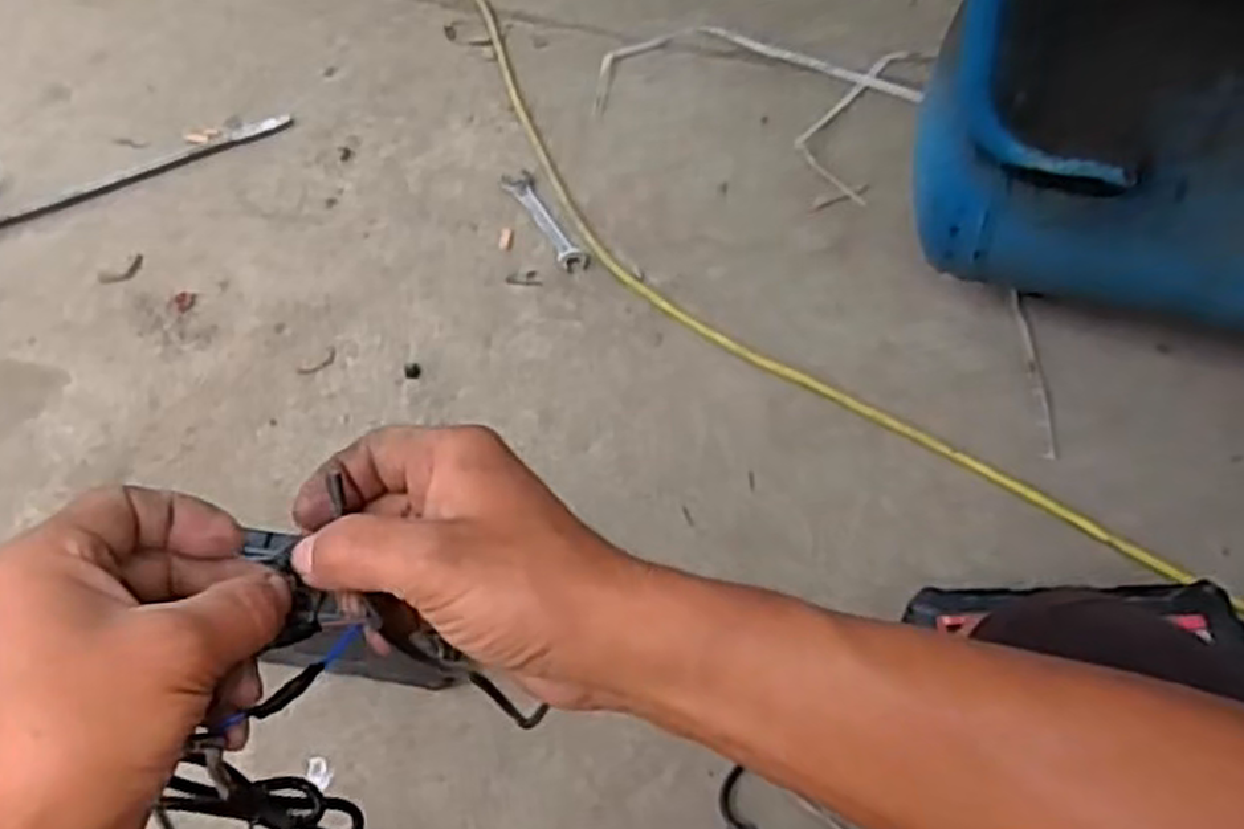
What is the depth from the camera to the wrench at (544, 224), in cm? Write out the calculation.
Opposite edges: (511, 175), (581, 268)
True span across the line of sight ≈ 11.4 cm
Span in the image = √((581 − 511)² + (268 − 175)²) = 116 px
Focal length ≈ 1060 px
Depth = focal length × true span ÷ span in the image = 1060 × 11.4 ÷ 116 = 104.2 cm
